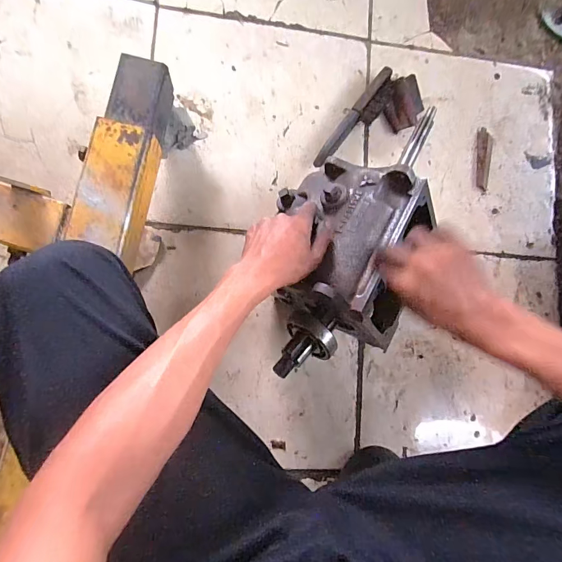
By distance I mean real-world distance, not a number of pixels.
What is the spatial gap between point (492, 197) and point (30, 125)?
843 mm

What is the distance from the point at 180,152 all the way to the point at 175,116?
85 mm

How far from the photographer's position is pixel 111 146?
0.468 metres

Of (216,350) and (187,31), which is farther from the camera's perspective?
(187,31)

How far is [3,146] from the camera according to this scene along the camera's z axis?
602mm

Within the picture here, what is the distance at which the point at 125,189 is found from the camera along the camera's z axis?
468mm

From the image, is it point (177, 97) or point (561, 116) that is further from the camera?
point (561, 116)

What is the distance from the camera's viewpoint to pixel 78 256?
0.337m

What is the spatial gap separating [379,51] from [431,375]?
0.626 meters

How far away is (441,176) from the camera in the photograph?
2.328 feet

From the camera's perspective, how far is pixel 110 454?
25.2 cm

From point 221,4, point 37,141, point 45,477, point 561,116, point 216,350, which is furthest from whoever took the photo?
point 561,116

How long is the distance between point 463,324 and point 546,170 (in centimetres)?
58.6

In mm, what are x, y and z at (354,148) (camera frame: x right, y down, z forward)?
(138, -249, 690)

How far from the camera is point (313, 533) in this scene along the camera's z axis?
0.358 meters

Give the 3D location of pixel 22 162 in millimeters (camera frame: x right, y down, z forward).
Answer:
(-426, -195, 608)

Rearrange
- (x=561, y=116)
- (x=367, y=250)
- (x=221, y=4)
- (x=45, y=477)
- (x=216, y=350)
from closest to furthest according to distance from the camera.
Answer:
(x=45, y=477) < (x=216, y=350) < (x=367, y=250) < (x=221, y=4) < (x=561, y=116)

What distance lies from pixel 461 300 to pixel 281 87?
0.529 m

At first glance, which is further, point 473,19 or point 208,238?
point 473,19

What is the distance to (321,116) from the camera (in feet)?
2.259

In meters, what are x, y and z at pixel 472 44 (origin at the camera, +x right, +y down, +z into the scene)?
(0.386, -0.477, 0.743)

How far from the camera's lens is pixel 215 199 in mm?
652

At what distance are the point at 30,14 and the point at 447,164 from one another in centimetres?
79.1
